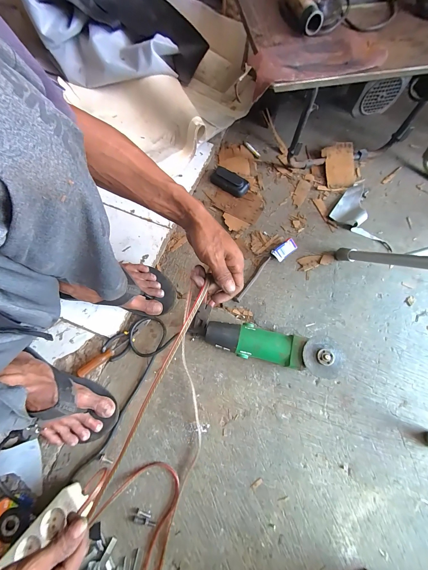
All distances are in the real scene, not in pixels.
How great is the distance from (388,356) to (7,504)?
31.12 inches

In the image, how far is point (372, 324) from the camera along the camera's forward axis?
535 mm

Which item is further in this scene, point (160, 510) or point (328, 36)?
point (328, 36)

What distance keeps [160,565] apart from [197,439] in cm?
19.8

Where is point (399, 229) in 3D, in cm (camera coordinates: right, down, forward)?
(48.6, -14.5, 61.5)

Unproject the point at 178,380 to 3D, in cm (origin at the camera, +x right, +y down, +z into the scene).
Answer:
(-7.5, 20.1, 49.8)

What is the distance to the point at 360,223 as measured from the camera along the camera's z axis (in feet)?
1.92

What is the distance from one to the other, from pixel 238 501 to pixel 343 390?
293mm

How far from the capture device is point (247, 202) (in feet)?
2.07

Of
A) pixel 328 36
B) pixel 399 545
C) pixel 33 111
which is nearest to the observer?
pixel 33 111

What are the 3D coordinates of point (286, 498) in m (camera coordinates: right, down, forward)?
(0.135, 0.395, 0.436)

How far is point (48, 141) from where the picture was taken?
0.16 metres

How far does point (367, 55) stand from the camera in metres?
0.44

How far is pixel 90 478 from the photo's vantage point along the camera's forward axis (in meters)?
0.43

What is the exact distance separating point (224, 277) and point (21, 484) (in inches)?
21.24

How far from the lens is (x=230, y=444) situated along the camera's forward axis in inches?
18.17

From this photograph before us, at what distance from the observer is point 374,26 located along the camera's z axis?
48.3cm

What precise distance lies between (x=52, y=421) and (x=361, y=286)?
70.9 cm

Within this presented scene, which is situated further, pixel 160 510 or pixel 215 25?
pixel 215 25

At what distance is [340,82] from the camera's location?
44.8cm

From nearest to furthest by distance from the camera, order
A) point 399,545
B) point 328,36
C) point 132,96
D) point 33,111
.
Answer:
point 33,111 < point 399,545 < point 328,36 < point 132,96

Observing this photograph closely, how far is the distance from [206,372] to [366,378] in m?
0.34
